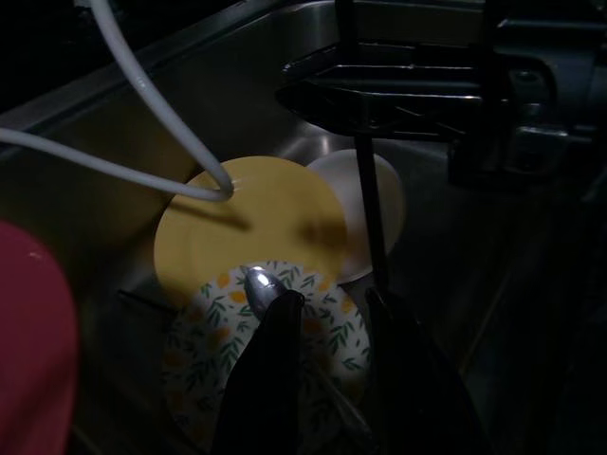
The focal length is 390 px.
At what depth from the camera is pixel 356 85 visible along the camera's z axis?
0.143m

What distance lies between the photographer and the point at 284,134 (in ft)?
1.734

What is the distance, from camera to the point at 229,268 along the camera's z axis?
392mm

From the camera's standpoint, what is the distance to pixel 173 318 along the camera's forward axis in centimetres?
36.8

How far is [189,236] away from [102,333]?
0.401 ft

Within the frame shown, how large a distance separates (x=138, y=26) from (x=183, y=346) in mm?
308

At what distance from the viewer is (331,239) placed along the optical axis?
41.2 centimetres

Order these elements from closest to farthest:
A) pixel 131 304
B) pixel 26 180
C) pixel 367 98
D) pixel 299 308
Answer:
pixel 299 308, pixel 367 98, pixel 26 180, pixel 131 304

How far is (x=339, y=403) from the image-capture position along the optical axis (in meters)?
0.307

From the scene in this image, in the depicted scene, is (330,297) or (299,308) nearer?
(299,308)

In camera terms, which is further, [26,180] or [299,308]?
[26,180]

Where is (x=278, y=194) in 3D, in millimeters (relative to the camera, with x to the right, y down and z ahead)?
(-32, -36, 434)

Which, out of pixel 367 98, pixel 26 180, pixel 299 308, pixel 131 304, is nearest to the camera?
pixel 299 308

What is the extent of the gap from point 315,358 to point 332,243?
0.124 metres

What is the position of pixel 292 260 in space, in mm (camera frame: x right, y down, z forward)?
(-15, 35, 399)

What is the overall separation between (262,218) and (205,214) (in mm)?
62

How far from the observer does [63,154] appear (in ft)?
0.987

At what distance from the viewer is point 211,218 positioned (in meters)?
0.421

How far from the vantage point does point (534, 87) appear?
0.398 feet

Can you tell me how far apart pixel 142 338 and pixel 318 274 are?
0.173 metres

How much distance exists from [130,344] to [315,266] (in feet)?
0.609

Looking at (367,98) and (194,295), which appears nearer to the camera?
(367,98)

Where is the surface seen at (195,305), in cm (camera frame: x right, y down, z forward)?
(-10.5, 7.5, 36.3)
